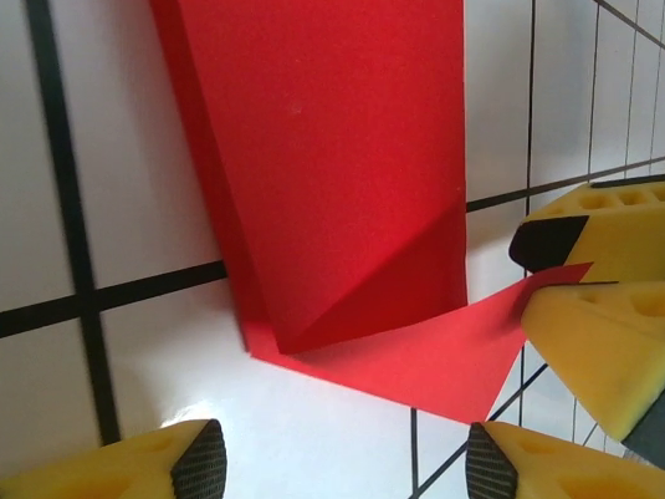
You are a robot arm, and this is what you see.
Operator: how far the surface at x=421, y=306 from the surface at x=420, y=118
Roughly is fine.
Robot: Roughly 6 cm in a straight line.
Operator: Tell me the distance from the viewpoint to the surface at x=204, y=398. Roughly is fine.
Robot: Around 10 cm.
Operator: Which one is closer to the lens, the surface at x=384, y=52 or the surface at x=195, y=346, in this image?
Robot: The nearer one is the surface at x=195, y=346.
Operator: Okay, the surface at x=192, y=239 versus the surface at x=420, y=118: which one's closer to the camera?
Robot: It looks like the surface at x=192, y=239 is nearer.
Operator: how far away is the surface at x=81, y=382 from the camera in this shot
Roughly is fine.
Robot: Looks like 8 cm.
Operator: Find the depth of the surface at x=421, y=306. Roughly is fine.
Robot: It's about 16 cm away.
